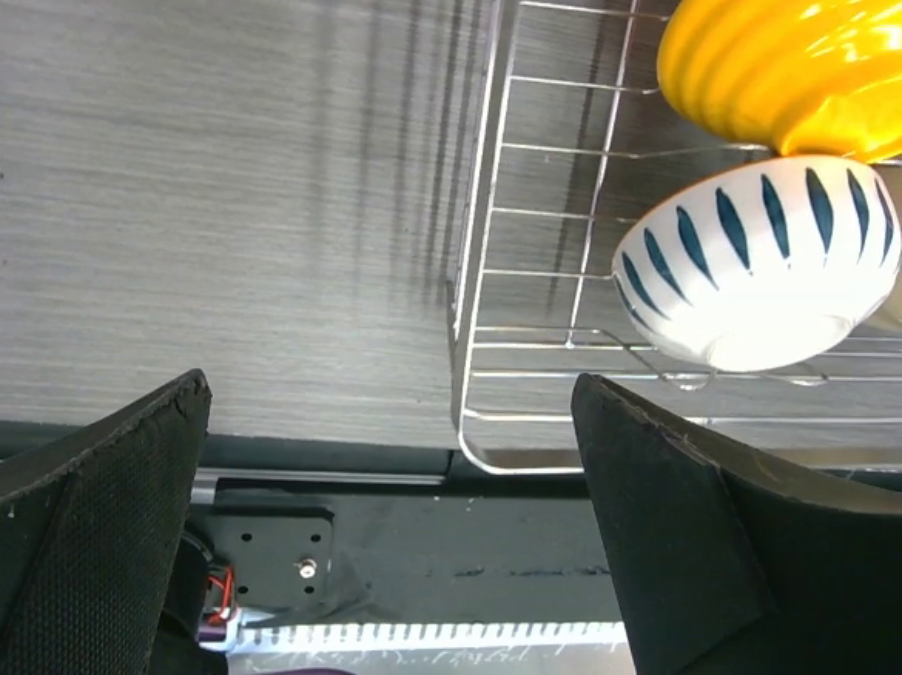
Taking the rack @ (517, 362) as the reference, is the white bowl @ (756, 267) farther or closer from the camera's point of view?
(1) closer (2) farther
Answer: (1) closer
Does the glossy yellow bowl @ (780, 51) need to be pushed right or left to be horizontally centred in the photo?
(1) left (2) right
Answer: (1) left
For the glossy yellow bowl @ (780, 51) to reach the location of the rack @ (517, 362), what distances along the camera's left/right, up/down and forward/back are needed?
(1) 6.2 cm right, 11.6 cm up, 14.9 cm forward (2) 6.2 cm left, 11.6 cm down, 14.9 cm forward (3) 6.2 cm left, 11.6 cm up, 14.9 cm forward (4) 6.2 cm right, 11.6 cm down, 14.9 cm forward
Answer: (2) 6.2 cm left, 11.6 cm down, 14.9 cm forward
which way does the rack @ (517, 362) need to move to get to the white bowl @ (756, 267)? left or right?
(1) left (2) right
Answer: (2) right
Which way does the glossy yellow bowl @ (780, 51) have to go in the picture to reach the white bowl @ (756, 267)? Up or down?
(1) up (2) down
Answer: (2) down
